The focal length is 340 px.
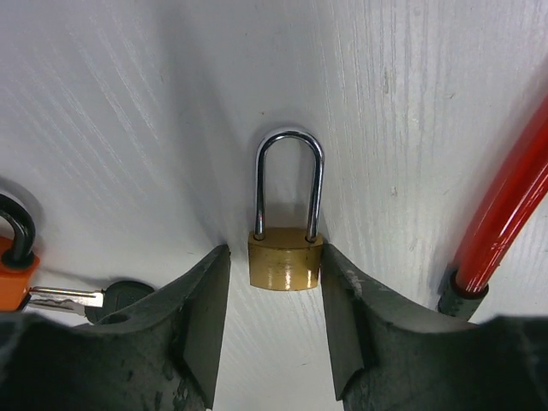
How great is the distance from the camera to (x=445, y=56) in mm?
93

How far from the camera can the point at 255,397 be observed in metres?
0.261

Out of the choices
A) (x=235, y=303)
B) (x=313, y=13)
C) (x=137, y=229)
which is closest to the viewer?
(x=313, y=13)

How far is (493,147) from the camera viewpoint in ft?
0.367

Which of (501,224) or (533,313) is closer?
(501,224)

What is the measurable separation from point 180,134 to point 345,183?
0.060 m

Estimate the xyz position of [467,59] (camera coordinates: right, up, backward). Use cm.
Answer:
(5.3, 4.1, -9.3)

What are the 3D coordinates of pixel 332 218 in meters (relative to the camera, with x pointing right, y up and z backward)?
(0.021, -0.006, -0.134)

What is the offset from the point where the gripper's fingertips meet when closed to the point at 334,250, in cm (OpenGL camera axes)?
(2.4, 0.2, 2.0)

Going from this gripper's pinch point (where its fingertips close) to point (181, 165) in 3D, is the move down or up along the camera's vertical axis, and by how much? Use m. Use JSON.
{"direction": "up", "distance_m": 0.033}

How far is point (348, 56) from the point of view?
93mm

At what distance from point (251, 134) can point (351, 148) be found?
0.034 meters

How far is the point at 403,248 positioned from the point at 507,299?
75mm

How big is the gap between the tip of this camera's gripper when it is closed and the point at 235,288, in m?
0.033

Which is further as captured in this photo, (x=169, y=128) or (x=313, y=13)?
(x=169, y=128)

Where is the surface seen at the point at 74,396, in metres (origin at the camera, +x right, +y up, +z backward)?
(-0.026, -0.024, -0.042)

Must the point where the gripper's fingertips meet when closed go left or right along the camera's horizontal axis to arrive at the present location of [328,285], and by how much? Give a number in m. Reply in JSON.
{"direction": "right", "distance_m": 0.020}

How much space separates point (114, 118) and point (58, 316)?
0.136 m

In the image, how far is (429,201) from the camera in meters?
0.128

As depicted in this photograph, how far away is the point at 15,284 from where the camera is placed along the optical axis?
13.7 cm

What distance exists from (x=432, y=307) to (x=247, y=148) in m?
0.133

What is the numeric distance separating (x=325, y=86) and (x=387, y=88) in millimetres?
18

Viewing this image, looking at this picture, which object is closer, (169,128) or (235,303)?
(169,128)

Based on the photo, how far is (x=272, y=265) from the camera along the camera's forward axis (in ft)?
0.446

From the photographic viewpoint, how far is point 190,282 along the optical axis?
98 millimetres

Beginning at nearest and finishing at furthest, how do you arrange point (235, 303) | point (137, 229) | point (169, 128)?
point (169, 128) < point (137, 229) < point (235, 303)

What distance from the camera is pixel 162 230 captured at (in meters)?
0.138
